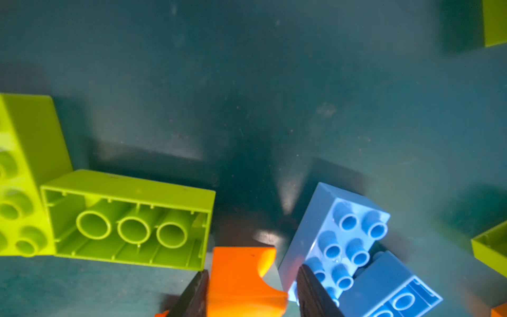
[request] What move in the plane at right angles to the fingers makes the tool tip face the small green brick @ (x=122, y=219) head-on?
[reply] left by 5.4 cm, up by 3.6 cm
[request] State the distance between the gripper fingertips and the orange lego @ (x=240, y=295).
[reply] 1.6 cm
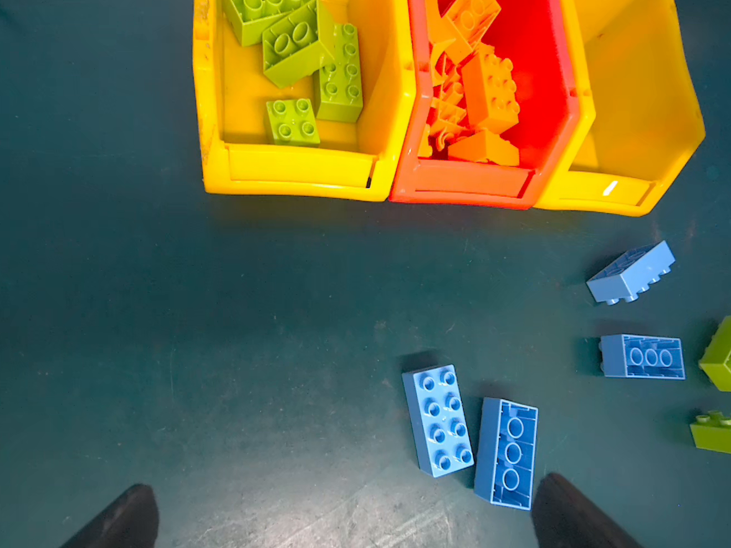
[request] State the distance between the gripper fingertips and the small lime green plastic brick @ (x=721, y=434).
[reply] 38.9 cm
